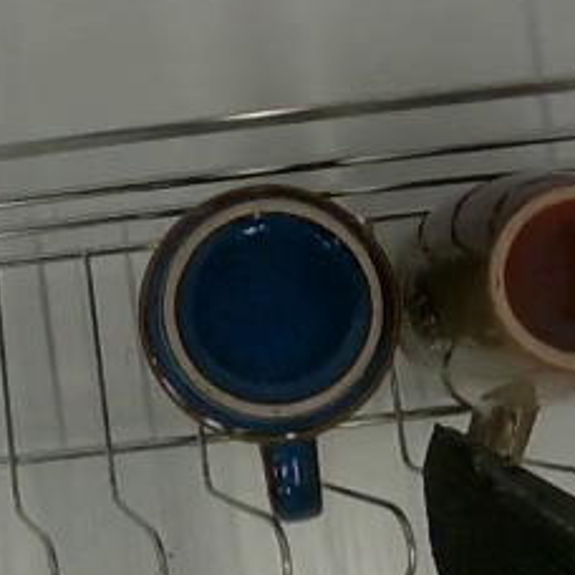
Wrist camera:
Prompt: Suppose wrapping paper unrolled sideways across the frame reached the dark blue mug at (268, 303) first and the brown mug at (543, 281) second. Which edge, right or left, did it start at?
A. right
B. left
Response: B.

Prompt: To carry the dark blue mug at (268, 303) over to the brown mug at (543, 281), should the arm head toward the right side of the frame?
A. no
B. yes
Response: B.

